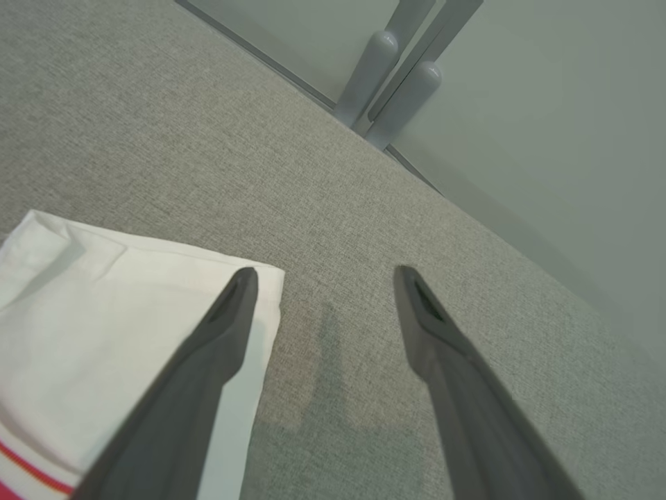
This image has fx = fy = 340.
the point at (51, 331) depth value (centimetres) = 13.4
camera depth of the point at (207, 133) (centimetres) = 19.1
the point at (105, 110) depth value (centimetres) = 17.0
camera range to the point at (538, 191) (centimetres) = 52.8
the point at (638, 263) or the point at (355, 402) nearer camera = point at (355, 402)
